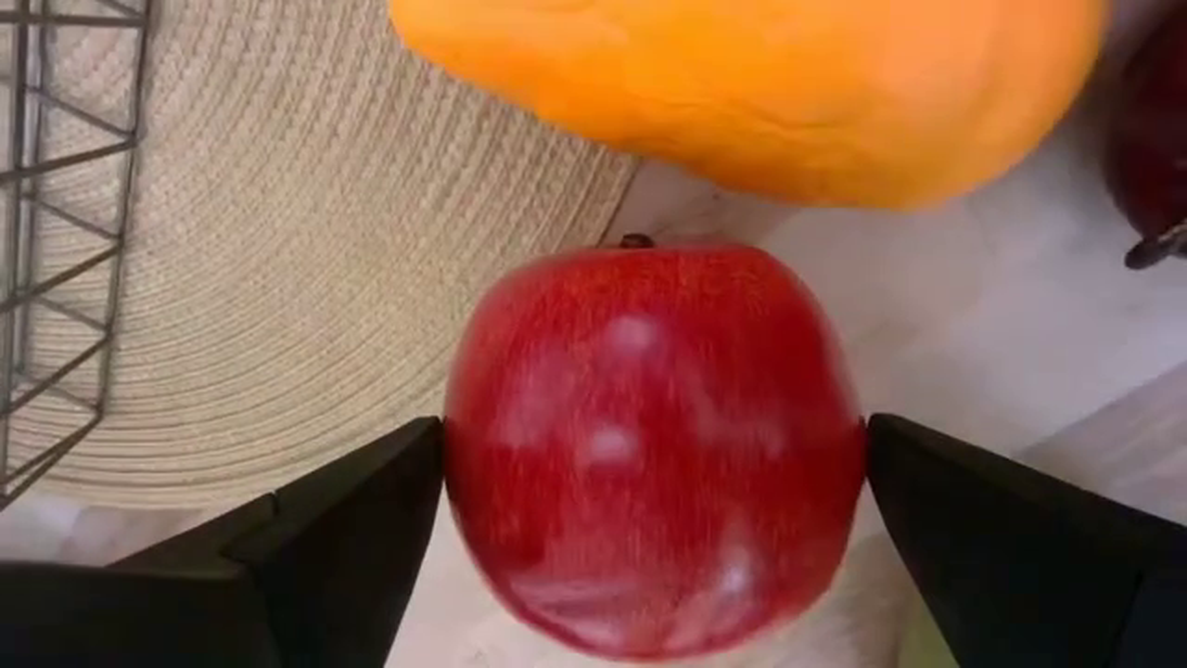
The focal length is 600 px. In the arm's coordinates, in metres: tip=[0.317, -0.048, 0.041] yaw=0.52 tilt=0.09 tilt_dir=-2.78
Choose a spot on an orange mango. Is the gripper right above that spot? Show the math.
Orange mango: pixel (779, 93)
Going straight down, the gripper lands at: (654, 445)
Error right in the image ~ 0.016 m
Error up in the image ~ 0.060 m
Image right, in the arm's axes = (cos(yaw), sin(yaw)) = (cos(0.52), sin(0.52)) = (0.868, 0.497)
Image up, in the arm's axes = (-sin(yaw), cos(yaw)) = (-0.497, 0.868)
Move = error right * image right + error up * image up = 0.016 * (0.868, 0.497) + 0.060 * (-0.497, 0.868) = (-0.016, 0.060) m
Target = tip + move = (0.317, -0.048) + (-0.016, 0.060) = (0.301, 0.012) m
Length of the move = sqrt((-0.016)**2 + 0.060**2) = 0.062 m
Lined up (within 0.02 m)? 0.062 >= 0.02, so no
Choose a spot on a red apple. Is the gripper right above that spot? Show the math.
Red apple: pixel (650, 446)
Going straight down, the gripper lands at: (654, 445)
Error right in the image ~ -0.001 m
Error up in the image ~ 0.012 m
Image right, in the arm's axes = (cos(yaw), sin(yaw)) = (cos(0.52), sin(0.52)) = (0.868, 0.497)
Image up, in the arm's axes = (-sin(yaw), cos(yaw)) = (-0.497, 0.868)
Move = error right * image right + error up * image up = -0.001 * (0.868, 0.497) + 0.012 * (-0.497, 0.868) = (-0.007, 0.010) m
Target = tip + move = (0.317, -0.048) + (-0.007, 0.010) = (0.310, -0.038) m
Length of the move = sqrt((-0.007)**2 + 0.010**2) = 0.012 m
Lined up (within 0.02 m)? 0.012 < 0.02, so yes
